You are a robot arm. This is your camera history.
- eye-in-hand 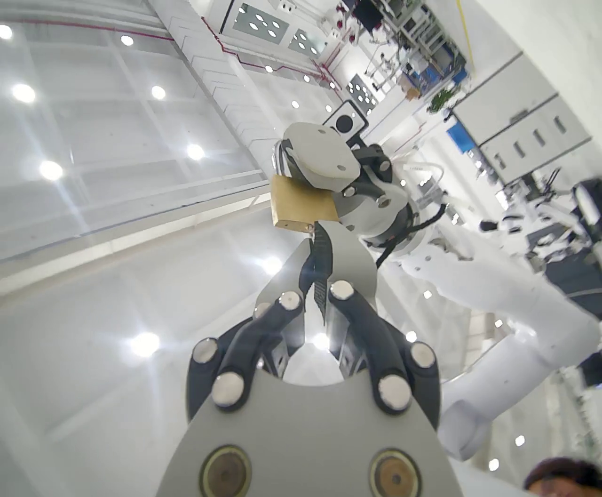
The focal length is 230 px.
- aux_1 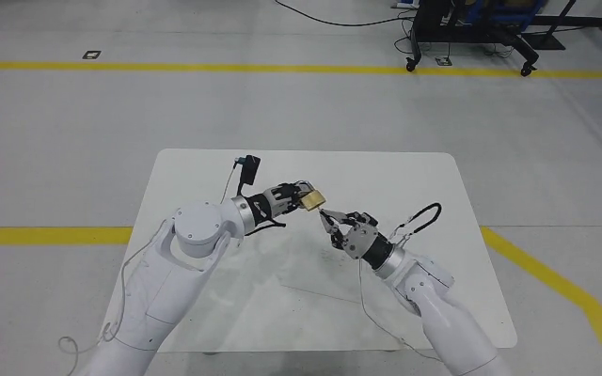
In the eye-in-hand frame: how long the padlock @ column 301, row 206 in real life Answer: about 4.2 cm
